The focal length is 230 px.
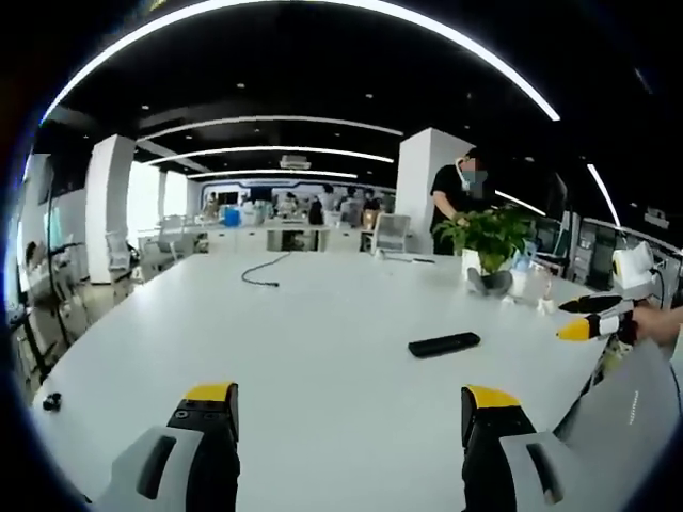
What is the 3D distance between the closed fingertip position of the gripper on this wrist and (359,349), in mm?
248

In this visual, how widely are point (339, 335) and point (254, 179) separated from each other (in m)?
5.32

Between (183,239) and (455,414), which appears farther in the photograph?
(183,239)

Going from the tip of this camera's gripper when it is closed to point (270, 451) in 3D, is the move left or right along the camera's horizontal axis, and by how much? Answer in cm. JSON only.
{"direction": "left", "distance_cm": 7.9}

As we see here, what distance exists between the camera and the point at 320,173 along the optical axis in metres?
4.75

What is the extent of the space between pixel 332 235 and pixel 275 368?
2.66 meters

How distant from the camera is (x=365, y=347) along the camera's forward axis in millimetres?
370

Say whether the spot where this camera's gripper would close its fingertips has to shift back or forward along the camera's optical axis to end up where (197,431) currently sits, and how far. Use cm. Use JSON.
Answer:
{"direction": "back", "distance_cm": 7.1}

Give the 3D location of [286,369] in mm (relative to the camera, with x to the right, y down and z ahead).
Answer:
(-96, 135, 293)

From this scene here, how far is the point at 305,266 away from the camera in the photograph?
87.9 centimetres

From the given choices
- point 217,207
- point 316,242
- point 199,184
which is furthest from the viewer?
point 199,184

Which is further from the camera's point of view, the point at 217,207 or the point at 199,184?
the point at 199,184

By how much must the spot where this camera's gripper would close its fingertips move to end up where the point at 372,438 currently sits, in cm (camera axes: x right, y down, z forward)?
(2.3, 12.2, 6.7)

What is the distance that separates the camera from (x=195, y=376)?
0.780 ft

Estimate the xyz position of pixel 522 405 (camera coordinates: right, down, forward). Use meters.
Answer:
(0.234, 0.181, 0.208)

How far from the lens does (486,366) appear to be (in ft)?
1.01

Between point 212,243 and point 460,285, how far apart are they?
2631mm

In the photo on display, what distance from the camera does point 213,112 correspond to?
2105mm

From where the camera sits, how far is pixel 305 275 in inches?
29.65

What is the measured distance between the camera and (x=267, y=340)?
35.8cm

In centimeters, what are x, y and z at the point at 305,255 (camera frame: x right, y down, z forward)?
(-23.2, -9.5, 107.8)

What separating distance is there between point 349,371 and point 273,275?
0.52m

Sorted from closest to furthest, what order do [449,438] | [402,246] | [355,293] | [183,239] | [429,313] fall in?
1. [449,438]
2. [429,313]
3. [355,293]
4. [183,239]
5. [402,246]

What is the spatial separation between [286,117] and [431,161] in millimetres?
2273

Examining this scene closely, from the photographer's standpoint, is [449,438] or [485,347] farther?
[485,347]

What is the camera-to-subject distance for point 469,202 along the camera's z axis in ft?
5.03

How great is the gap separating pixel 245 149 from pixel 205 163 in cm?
132.2
